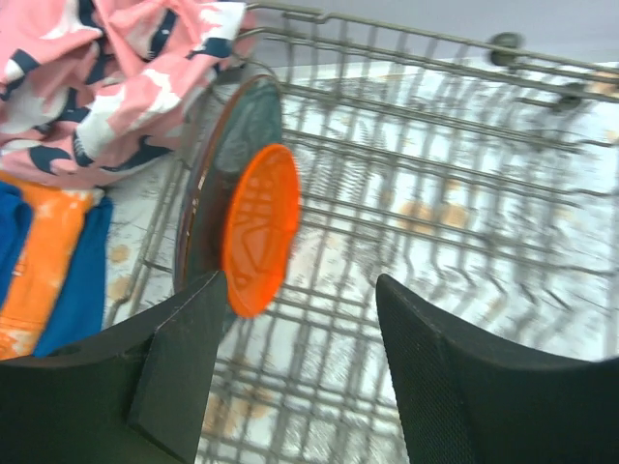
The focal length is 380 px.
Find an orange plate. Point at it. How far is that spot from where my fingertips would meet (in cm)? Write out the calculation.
Where the fingertips would meet: pixel (298, 281), depth ≈ 14.9 cm
Orange plate: pixel (263, 213), depth ≈ 33.5 cm
Ahead = object depth - fingertip depth = 33.5 - 14.9 = 18.6 cm
Right of the fingertips ≈ -3.2 cm
Down from the fingertips ≈ -3.8 cm
Total distance = √(ahead² + right² + down²) = √(18.6² + (-3.2)² + (-3.8)²) = 19.3 cm
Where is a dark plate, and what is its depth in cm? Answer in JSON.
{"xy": [248, 126], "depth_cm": 24.7}
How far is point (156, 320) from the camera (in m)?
0.095
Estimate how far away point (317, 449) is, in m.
0.357
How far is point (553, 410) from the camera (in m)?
0.049
